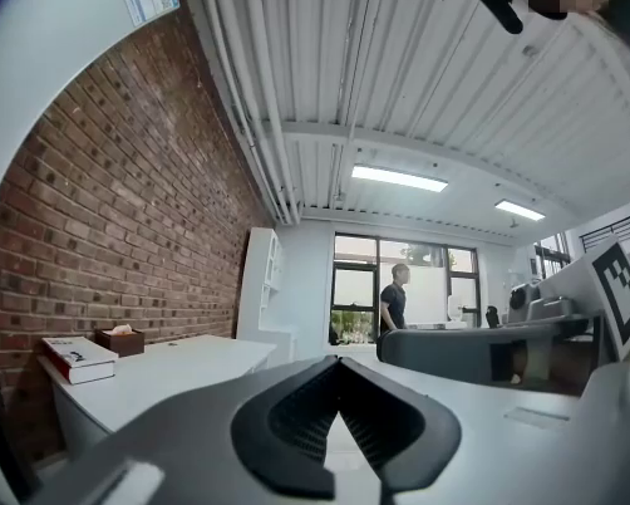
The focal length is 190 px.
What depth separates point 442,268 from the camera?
3719 mm

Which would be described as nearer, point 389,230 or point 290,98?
point 290,98

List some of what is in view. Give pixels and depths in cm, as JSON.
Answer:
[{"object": "desk", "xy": [176, 368], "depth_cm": 63.0}]

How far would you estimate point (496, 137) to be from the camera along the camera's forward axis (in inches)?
57.74

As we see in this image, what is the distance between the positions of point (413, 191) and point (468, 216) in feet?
5.373

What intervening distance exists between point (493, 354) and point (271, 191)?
9.451ft

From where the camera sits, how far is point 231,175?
1771 mm

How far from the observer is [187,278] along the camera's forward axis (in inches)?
49.48

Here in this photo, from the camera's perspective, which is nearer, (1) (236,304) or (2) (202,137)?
(2) (202,137)

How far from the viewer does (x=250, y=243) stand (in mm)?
2254

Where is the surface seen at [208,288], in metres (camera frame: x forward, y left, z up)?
(1.545, 0.923, -0.296)

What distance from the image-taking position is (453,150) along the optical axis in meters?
1.846

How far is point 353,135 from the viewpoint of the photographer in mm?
1758

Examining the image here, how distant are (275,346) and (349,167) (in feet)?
7.864

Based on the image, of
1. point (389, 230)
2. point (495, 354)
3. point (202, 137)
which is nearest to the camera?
point (495, 354)

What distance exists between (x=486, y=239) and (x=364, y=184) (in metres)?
3.548

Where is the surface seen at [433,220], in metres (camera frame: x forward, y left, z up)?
(3.614, -2.532, 0.734)

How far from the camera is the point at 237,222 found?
2.058m
